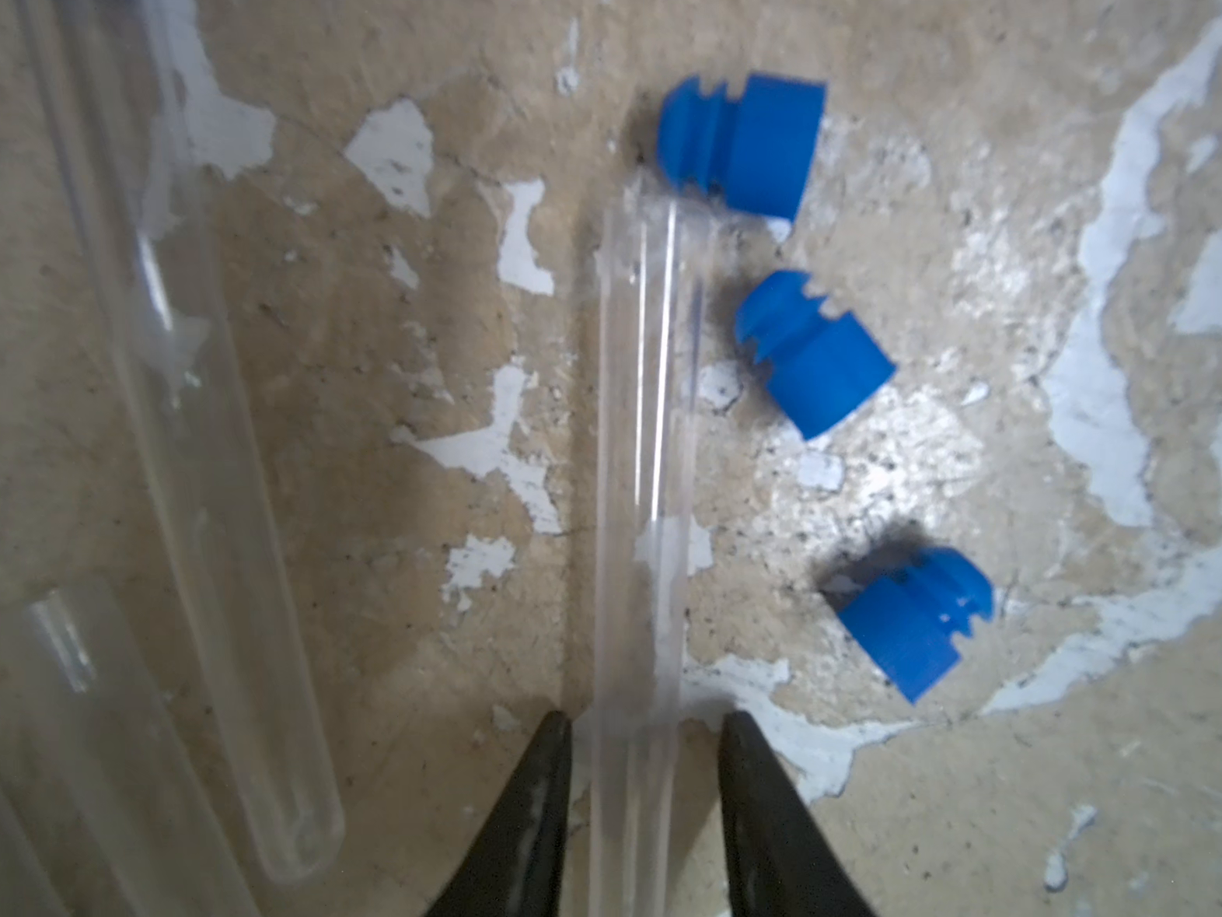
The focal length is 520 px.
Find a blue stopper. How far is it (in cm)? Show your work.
Pixel: (727, 145)
Endpoints: (660, 122), (812, 154)
Size in the image = sqrt((812 - 660)^2 + (154 - 122)^2) = 155 px
Real size: about 2.1 cm
Distance from the camera = focal length * real size / size in the image = 520 * 2.1 / 155 = 7.0 cm
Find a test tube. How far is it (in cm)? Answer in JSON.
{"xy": [90, 693], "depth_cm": 10.2}
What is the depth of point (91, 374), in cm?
9.0
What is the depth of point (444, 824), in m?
0.104
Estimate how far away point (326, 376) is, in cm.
8.8
